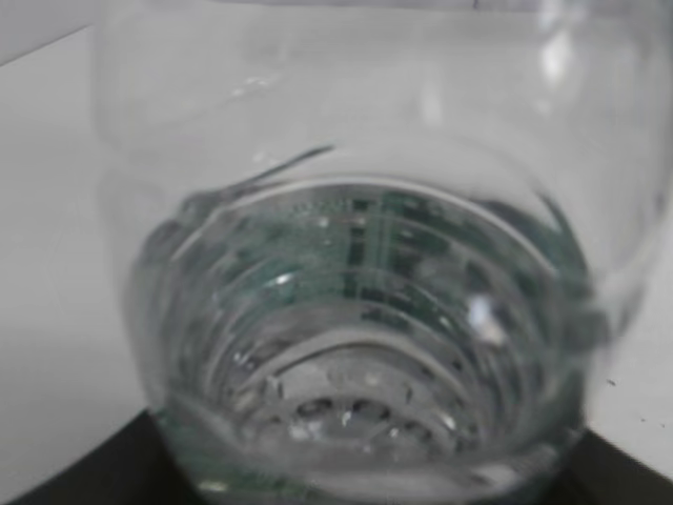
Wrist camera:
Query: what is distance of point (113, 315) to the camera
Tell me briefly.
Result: 19.4 cm from the camera.
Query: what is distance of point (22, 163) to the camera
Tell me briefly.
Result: 27.8 cm from the camera.
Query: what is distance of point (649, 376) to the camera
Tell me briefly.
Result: 17.0 cm from the camera.
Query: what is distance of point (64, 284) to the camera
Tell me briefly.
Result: 20.5 cm from the camera.
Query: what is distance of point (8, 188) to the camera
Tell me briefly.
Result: 25.8 cm from the camera.
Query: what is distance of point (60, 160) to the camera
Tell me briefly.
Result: 28.3 cm from the camera.
